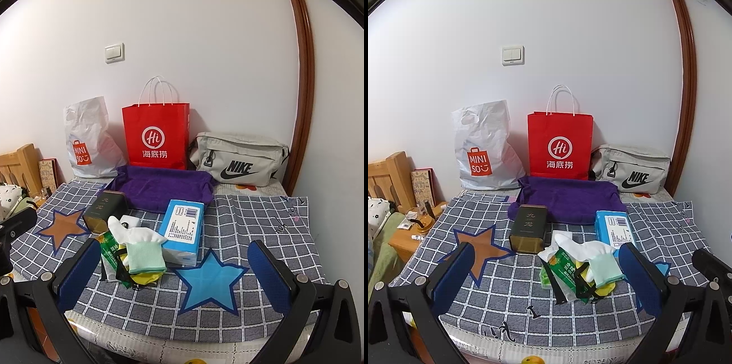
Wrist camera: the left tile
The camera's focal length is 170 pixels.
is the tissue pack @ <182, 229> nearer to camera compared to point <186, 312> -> no
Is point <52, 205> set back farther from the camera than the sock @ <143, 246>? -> yes
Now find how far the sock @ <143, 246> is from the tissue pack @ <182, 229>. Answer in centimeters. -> About 9.8 centimeters.
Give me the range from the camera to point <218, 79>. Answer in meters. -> Estimated at 0.590 meters.
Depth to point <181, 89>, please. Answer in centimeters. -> I'd say 62.6 centimeters.
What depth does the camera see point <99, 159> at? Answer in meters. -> I'd estimate 0.600 meters.
